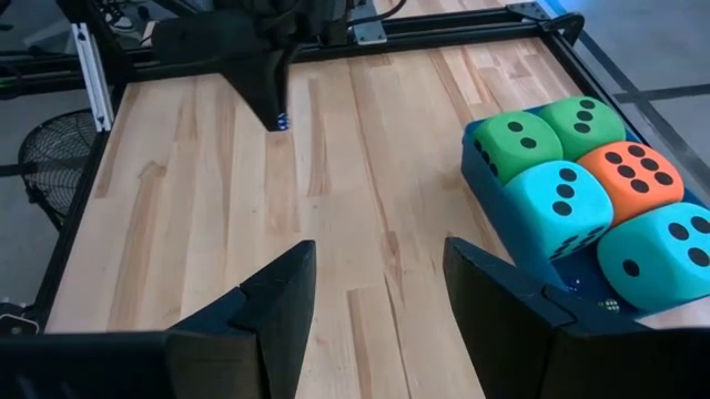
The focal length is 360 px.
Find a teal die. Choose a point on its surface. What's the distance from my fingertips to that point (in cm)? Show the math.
Where the fingertips would meet: at (388, 258), depth ≈ 10.9 cm
Teal die: at (655, 249), depth ≈ 32.0 cm
Forward = object depth − fingertip depth = 32.0 − 10.9 = 21.1 cm
Right of the fingertips ≈ 26.0 cm
Down from the fingertips ≈ 2.9 cm
Total distance = √(forward² + right² + down²) = √(21.1² + 26.0² + 2.9²) = 33.6 cm
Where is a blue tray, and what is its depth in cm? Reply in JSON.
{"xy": [572, 273], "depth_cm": 38.2}
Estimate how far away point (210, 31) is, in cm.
22.2
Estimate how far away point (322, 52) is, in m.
0.614
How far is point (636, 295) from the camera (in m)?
0.346
